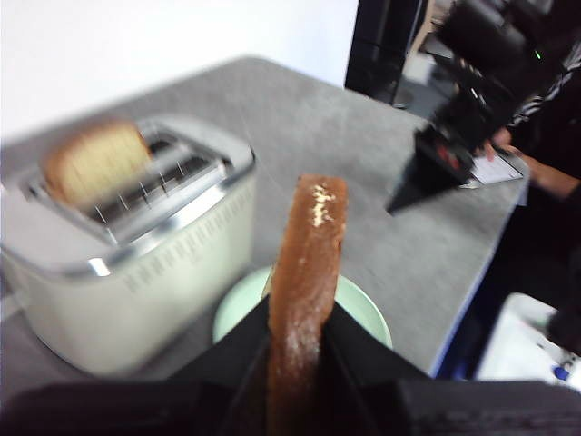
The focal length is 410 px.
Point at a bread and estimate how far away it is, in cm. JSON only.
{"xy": [304, 291], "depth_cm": 10.1}
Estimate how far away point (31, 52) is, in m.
0.71
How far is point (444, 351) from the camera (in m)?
0.52
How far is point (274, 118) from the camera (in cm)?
90.1
